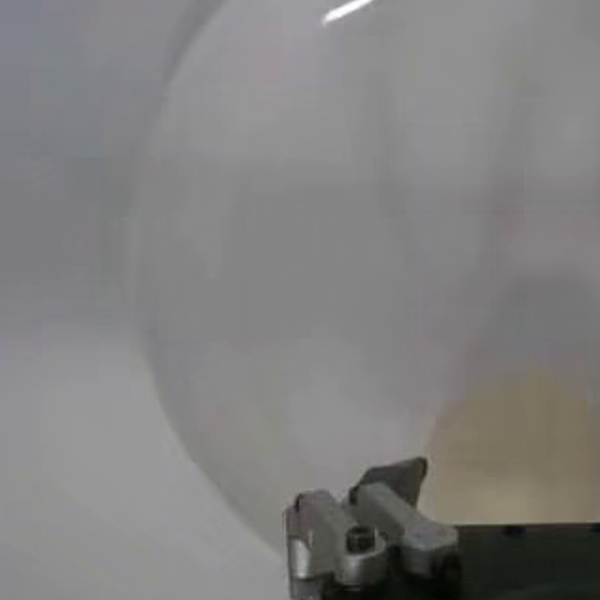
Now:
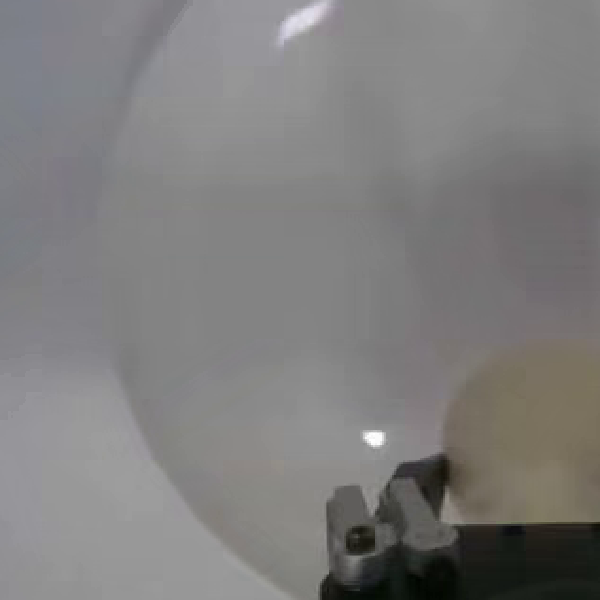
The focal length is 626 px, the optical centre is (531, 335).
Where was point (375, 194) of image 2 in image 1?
[397, 190]
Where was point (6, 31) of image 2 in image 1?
[58, 25]
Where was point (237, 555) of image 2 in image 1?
[248, 532]
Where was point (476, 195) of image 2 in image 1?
[493, 196]
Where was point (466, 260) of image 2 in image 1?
[481, 257]
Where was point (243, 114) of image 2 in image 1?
[275, 110]
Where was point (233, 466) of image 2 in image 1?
[248, 446]
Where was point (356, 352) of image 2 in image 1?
[371, 342]
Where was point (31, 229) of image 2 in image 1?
[69, 212]
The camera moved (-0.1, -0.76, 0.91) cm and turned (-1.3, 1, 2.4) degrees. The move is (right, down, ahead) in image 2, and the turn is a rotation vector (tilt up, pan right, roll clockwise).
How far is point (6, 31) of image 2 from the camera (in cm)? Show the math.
Match in image 1: (58, 25)
Lens distortion: too large to triangulate
Depth ≈ 26.1 cm
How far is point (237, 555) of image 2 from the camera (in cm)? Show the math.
Match in image 1: (248, 532)
Lens distortion: small
Corrected for the turn = (248, 532) rotated by (1.3, -1, -2.4) degrees = (245, 530)
Disparity in y = 530 - 555 = -25 px
Pixels from centre = 530 - 335 = 195 px
Depth = (focal length * move down - pixels from centre * move ahead) / disparity = (626 * (-0.76) - 195 * 0.91) / (-25) = (-475.76 - 177.45) / (-25) = -653.21 / (-25) = 26.1 cm
